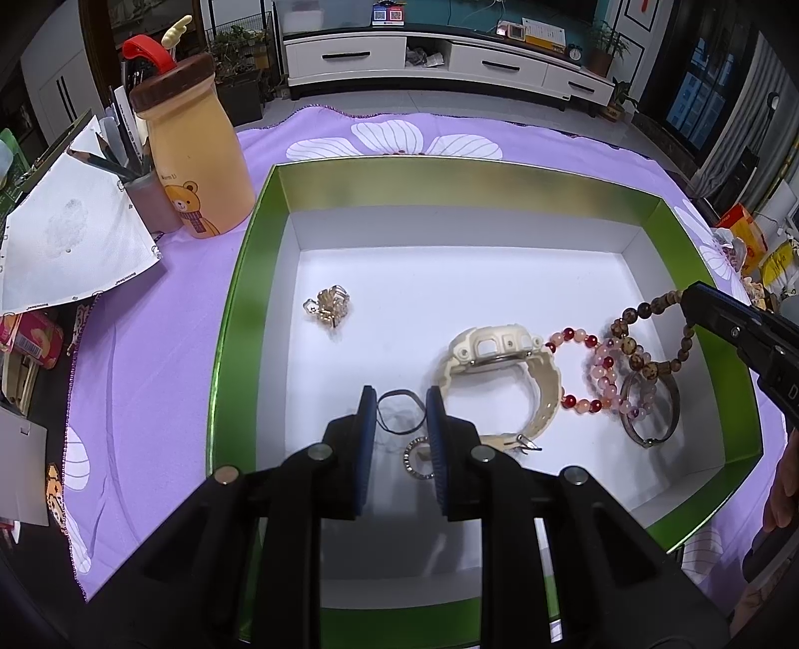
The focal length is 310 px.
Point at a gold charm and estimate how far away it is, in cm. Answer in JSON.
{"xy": [331, 305], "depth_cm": 16.5}
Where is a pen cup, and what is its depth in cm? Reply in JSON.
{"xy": [156, 210], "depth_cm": 18.3}
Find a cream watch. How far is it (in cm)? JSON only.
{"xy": [487, 348], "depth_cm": 13.3}
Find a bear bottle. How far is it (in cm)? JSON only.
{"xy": [198, 156], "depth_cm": 15.4}
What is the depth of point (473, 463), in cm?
7.3
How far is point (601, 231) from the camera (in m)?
0.194
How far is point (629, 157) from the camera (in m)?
0.346
